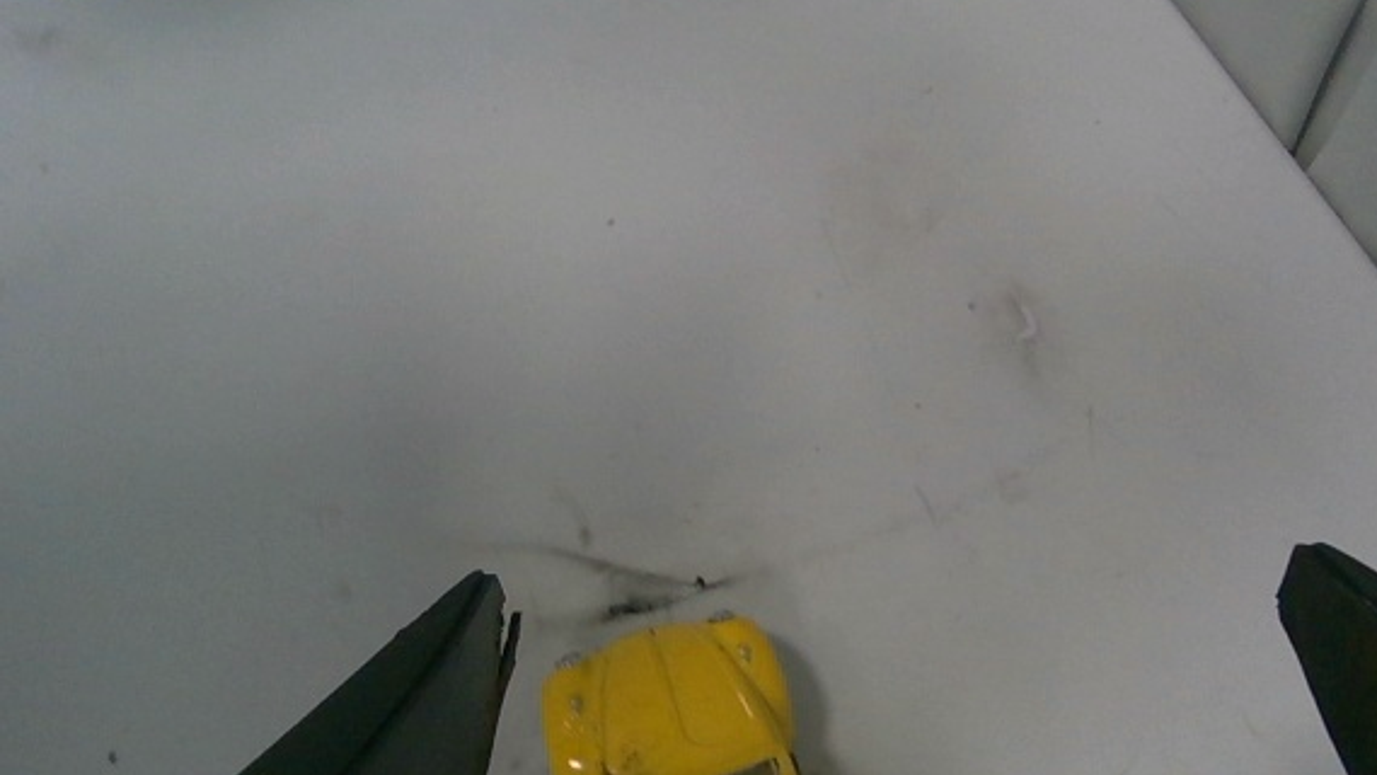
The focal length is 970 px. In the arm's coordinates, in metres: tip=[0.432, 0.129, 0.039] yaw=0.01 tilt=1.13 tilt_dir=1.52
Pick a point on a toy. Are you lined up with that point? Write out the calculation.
Toy: pixel (683, 764)
Where the gripper would land if lowered vertically: (748, 754)
Offset right in the image ≈ -0.011 m
Offset up in the image ≈ -0.002 m
Image right, in the arm's axes = (cos(yaw), sin(yaw)) = (cos(0.01), sin(0.01)) = (1.000, 0.010)
Image up, in the arm's axes = (-sin(yaw), cos(yaw)) = (-0.010, 1.000)
Move = offset right · image right + offset up · image up = -0.011 · (1.000, 0.010) + (-0.002) · (-0.010, 1.000) = (-0.011, -0.002) m
Target = tip + move = (0.432, 0.129) + (-0.011, -0.002) = (0.421, 0.127) m
Distance to move = √((-0.011)² + (-0.002)²) = 0.011 m
Lined up (within 0.02 m)? 0.011 < 0.02, so yes
